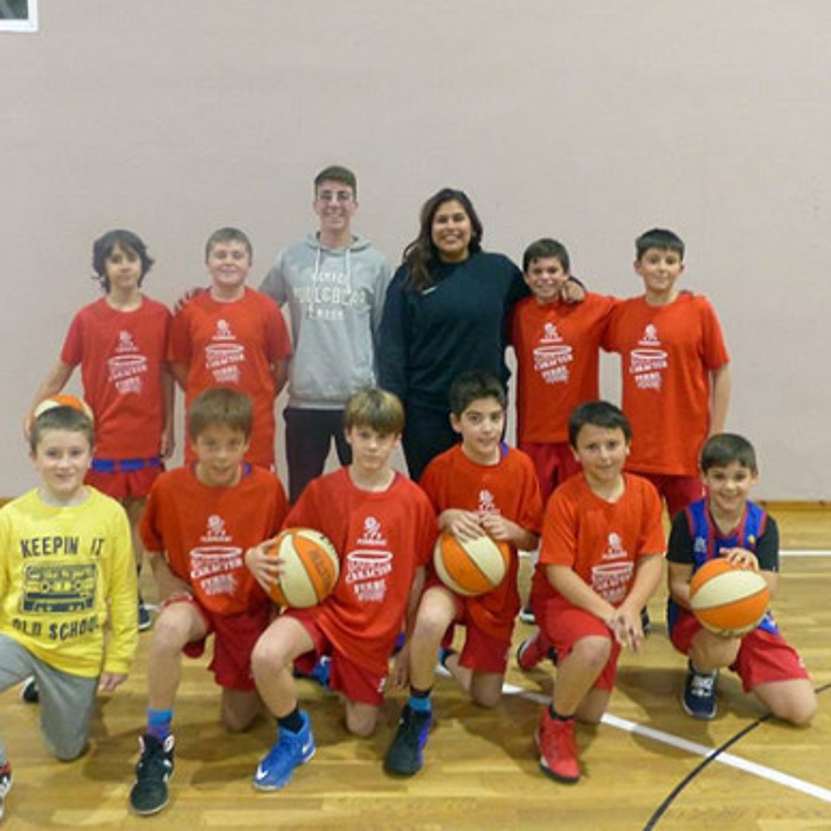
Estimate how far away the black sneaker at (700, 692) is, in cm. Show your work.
Opposite edges: (703, 672), (697, 719)
Real size across the view ≈ 14.2 cm
Size in pixels = sqrt((703 - 697)^2 + (719 - 672)^2) = 47 px
Focal length ≈ 890 px
Distance from the camera = focal length * real size / size in pixels = 890 * 14.2 / 47 = 268.9 cm
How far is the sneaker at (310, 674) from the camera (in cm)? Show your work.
Opposite edges: (295, 672), (330, 672)
Real size across the view ≈ 11.6 cm
Size in pixels = 330 - 295 = 35 px
Distance from the camera = focal length * real size / size in pixels = 890 * 11.6 / 35 = 295.0 cm
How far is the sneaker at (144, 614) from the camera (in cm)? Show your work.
Opposite edges: (141, 595), (141, 632)
Real size across the view ≈ 13.9 cm
Size in pixels = 632 - 595 = 37 px
Distance from the camera = focal length * real size / size in pixels = 890 * 13.9 / 37 = 334.4 cm
